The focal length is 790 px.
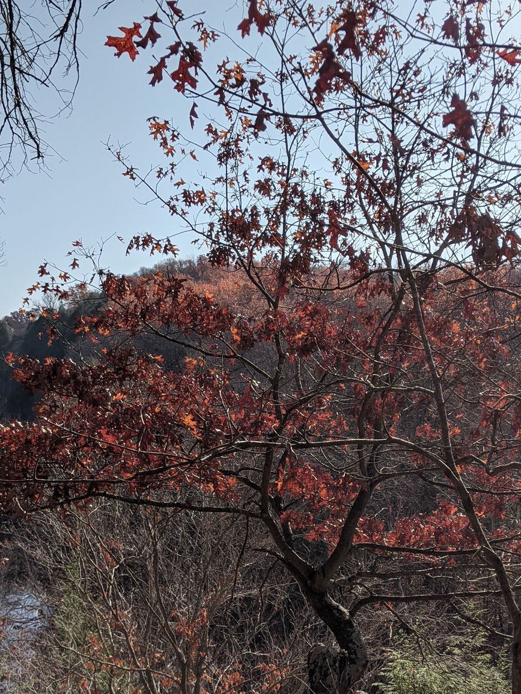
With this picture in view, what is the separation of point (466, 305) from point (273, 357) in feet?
21.4

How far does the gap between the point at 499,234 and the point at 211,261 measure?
12.1 ft

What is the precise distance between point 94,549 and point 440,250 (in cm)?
748

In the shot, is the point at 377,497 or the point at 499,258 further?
the point at 377,497

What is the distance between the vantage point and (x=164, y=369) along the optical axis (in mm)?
6793

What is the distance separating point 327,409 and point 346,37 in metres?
5.07

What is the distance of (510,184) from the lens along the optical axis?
402 cm

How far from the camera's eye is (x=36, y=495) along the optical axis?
5.19m

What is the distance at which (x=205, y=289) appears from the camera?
7807mm

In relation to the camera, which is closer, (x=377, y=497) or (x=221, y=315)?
(x=221, y=315)

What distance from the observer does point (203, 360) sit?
7.03 meters

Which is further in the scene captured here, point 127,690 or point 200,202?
point 127,690

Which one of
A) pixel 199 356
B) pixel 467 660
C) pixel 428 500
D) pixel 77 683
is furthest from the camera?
pixel 428 500

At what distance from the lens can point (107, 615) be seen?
30.0ft

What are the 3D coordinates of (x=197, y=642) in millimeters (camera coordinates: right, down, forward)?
(-710, 3305, 8552)

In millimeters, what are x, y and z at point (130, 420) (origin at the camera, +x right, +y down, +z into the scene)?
(-880, 502, 5338)

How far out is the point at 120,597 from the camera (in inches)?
384

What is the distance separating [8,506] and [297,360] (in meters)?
2.61

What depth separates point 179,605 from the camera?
31.1 ft

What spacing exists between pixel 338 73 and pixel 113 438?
10.1ft

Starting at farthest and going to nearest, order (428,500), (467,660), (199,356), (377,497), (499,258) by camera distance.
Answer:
1. (428,500)
2. (377,497)
3. (467,660)
4. (199,356)
5. (499,258)

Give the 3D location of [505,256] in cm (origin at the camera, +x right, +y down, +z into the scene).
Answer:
(120, -44, 393)

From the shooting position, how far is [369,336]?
24.7ft
